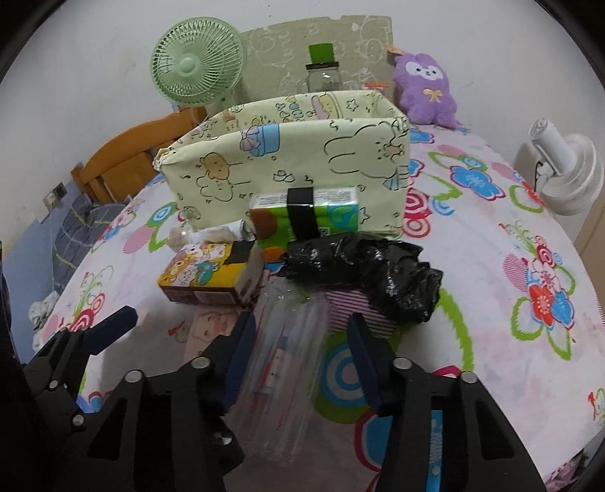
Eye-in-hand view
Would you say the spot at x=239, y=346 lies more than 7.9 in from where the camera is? no
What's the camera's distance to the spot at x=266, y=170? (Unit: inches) 6.0 in
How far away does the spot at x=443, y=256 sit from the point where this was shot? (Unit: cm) 16.1 cm
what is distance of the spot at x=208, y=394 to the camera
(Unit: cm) 6.6 cm
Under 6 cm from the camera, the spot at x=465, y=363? no
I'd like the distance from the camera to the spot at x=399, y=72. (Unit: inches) 14.5 in
